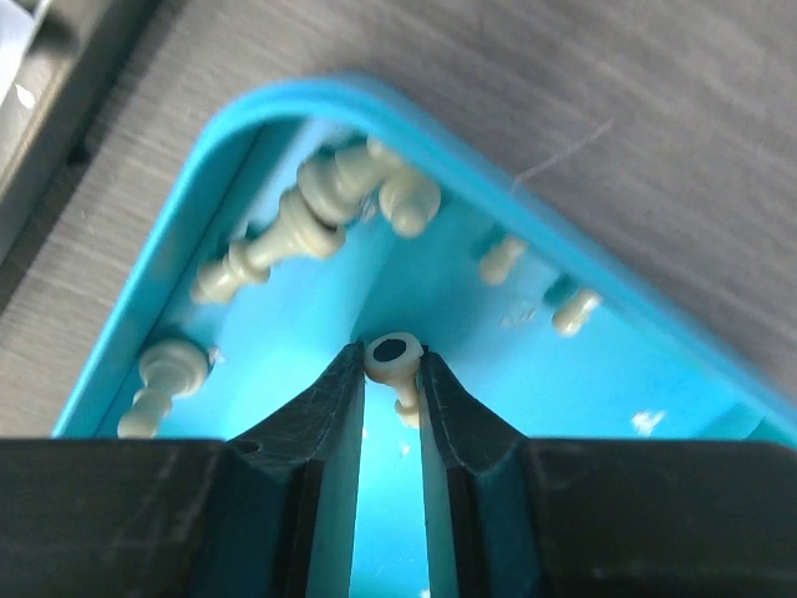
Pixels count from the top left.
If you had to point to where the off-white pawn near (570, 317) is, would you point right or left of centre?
Right.
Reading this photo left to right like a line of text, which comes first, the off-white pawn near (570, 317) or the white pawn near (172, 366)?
The white pawn.
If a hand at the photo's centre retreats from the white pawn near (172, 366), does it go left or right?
Right.
